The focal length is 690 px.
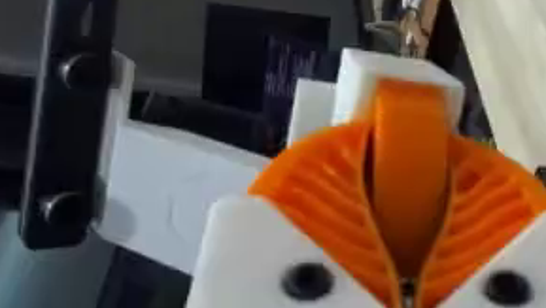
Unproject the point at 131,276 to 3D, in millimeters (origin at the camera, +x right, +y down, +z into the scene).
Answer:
(-803, 708, 4322)

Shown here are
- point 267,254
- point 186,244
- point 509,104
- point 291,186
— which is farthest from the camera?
point 509,104

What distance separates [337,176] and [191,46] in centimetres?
322.5

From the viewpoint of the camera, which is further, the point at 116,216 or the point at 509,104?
the point at 509,104

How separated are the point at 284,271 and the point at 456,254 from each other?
0.040 metres

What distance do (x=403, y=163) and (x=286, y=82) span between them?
41.62 inches

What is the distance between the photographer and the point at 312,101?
24.7 cm

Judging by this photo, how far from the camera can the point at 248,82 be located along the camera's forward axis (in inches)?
79.79

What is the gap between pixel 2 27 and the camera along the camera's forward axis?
330.5 centimetres

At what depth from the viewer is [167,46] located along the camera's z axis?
3.344m

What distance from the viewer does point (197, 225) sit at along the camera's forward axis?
303 mm

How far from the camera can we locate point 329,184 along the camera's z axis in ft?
0.561

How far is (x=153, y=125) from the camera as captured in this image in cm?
32.8

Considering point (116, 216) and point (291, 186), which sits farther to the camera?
point (116, 216)

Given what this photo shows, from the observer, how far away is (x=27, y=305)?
411.3cm

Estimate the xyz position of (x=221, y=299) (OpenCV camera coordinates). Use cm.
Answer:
(-0.9, 2.8, 13.9)

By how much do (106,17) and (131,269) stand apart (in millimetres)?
4169

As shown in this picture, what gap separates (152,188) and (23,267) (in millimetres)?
4204

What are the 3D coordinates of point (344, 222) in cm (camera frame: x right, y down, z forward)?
(1.7, 1.6, 16.4)

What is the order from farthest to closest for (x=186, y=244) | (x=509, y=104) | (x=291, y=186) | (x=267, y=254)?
(x=509, y=104), (x=186, y=244), (x=291, y=186), (x=267, y=254)

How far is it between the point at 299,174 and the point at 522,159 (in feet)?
1.351

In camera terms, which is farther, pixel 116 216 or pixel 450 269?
pixel 116 216

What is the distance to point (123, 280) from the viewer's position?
4.300m
